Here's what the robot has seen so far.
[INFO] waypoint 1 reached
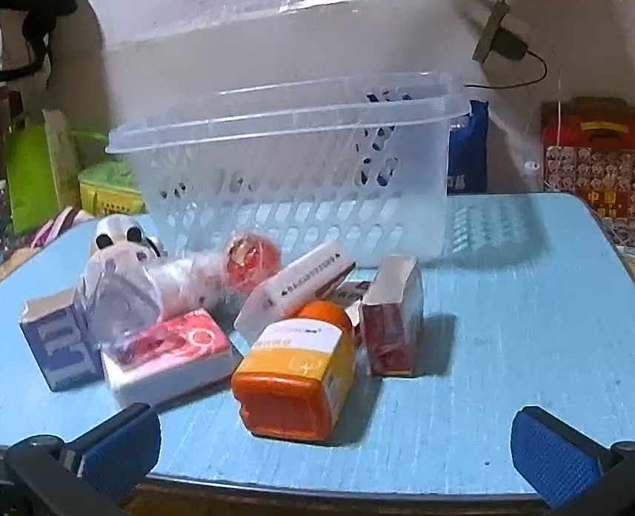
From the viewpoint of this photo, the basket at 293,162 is 39.4 centimetres away.
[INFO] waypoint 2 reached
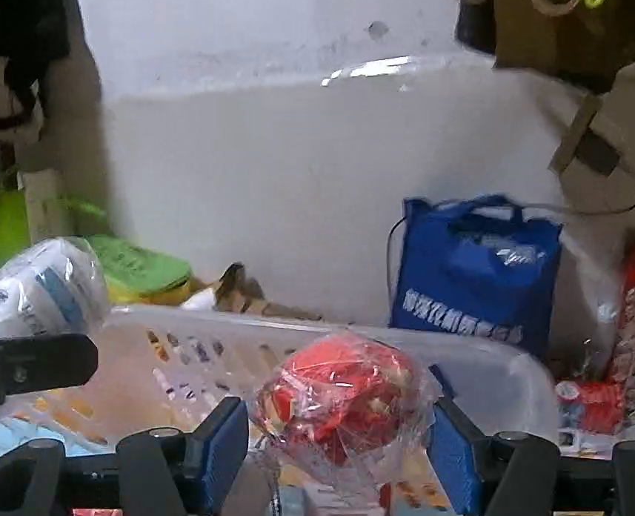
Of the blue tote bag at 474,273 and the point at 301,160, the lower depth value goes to the blue tote bag at 474,273.
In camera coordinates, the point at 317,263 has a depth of 105.1 centimetres.
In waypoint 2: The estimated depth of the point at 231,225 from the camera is 109.5 centimetres.
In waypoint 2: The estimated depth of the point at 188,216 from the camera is 112.8 centimetres.
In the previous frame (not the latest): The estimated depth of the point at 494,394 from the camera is 27.6 centimetres.
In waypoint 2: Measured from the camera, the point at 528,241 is 79.5 centimetres away.
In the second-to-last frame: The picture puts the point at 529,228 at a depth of 46.0 centimetres.
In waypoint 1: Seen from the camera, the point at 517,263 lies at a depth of 40.7 centimetres.
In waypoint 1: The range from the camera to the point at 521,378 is 28.2 centimetres.
